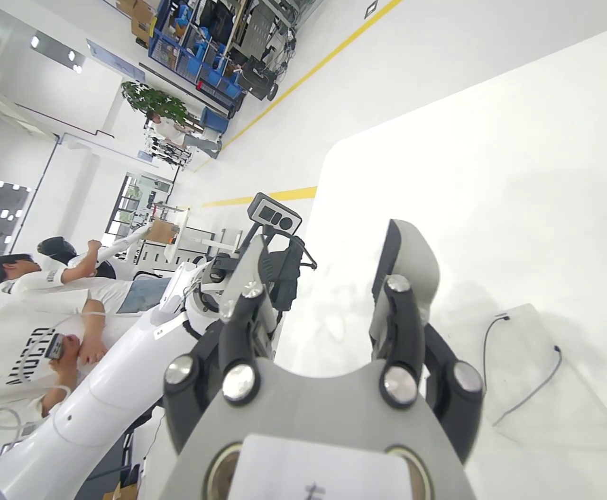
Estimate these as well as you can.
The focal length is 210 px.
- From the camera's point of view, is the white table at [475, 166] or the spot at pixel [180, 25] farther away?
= spot at pixel [180, 25]
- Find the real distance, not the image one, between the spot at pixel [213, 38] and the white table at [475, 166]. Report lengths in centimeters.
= 525.0
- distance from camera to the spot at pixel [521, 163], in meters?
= 0.246
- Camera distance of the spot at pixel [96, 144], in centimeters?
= 493.0
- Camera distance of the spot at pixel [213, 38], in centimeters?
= 371.7
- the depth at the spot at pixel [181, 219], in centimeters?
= 244.8
